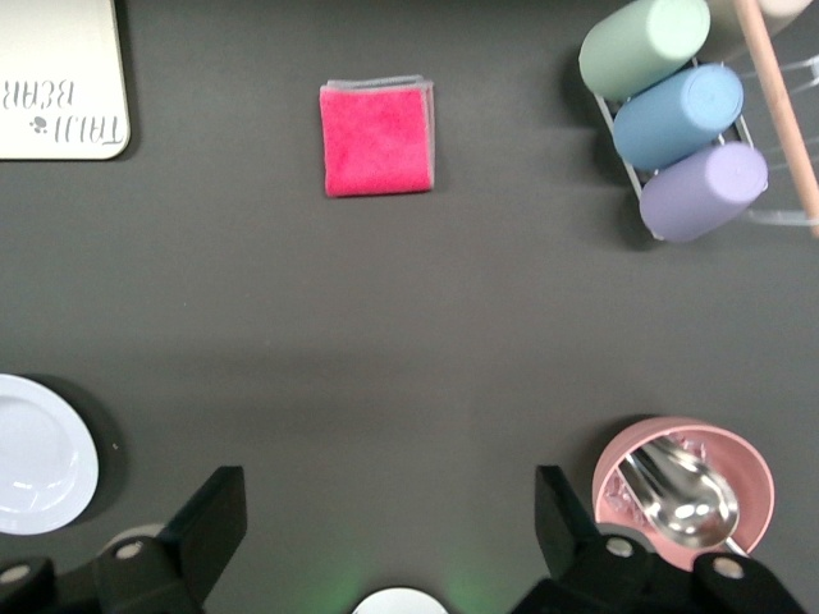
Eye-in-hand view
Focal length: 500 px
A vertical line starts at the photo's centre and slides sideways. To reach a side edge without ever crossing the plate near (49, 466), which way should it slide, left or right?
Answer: right
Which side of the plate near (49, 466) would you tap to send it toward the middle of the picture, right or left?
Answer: left
